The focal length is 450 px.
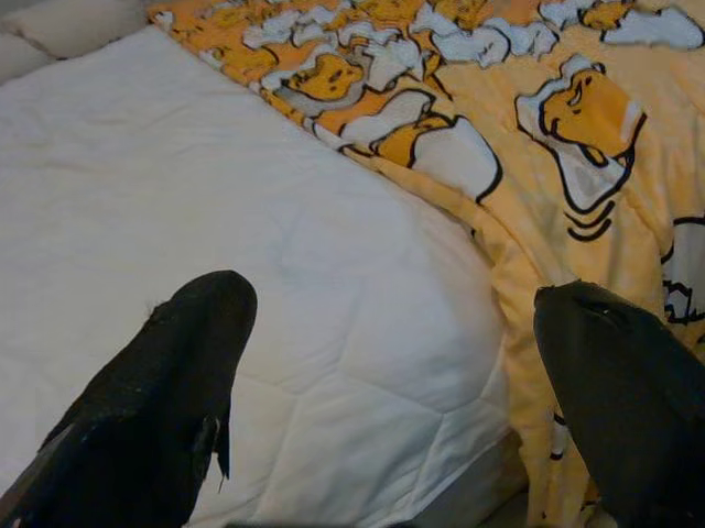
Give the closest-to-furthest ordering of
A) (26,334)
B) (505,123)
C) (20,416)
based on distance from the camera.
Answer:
1. (20,416)
2. (26,334)
3. (505,123)

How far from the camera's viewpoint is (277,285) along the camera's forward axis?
38.9 cm

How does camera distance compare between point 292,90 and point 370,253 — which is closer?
point 370,253

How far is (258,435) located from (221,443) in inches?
9.94

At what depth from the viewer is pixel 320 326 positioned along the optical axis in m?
0.36

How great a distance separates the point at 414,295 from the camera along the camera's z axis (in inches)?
14.42

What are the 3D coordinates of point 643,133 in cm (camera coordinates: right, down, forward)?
(27.1, -12.8, 41.6)

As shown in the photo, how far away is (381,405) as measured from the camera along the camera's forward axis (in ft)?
1.08

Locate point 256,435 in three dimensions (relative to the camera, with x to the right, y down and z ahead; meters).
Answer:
(-0.071, 0.117, 0.314)

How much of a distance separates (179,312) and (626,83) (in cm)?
57.5

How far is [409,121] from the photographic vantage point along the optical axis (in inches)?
18.59

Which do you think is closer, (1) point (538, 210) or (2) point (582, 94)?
(1) point (538, 210)

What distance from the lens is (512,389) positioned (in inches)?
13.45

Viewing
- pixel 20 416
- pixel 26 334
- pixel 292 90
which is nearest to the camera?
pixel 20 416

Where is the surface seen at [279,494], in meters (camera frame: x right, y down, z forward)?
(-0.054, 0.157, 0.311)

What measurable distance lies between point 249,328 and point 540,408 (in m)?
0.29

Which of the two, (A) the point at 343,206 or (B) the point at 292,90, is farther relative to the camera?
(B) the point at 292,90

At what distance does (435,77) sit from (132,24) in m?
0.82

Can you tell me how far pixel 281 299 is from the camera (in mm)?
378

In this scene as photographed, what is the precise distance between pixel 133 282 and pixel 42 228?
0.19 meters

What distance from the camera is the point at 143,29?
101.1 centimetres

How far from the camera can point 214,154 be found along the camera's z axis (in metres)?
0.56

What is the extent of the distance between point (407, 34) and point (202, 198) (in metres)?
0.43
